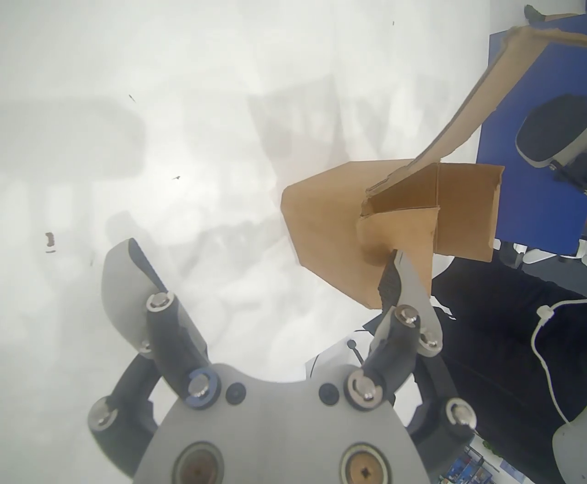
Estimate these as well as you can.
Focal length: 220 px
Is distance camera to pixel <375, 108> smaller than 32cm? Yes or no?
Yes.
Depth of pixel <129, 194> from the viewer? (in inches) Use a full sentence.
Measured from the camera, pixel <129, 194> is 5.0in away.
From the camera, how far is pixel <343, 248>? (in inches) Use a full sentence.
Pixel <343, 248> has a depth from the camera of 5.3in.
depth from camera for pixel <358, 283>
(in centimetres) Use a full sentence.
From where the picture was taken, pixel <358, 283> is about 13.3cm away.
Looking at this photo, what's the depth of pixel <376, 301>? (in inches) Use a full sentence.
Looking through the camera, pixel <376, 301> is about 5.2in away.
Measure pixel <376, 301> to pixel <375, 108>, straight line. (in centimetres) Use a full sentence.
Measured point to point, pixel <376, 301> and pixel <375, 108> are 18.3cm apart.
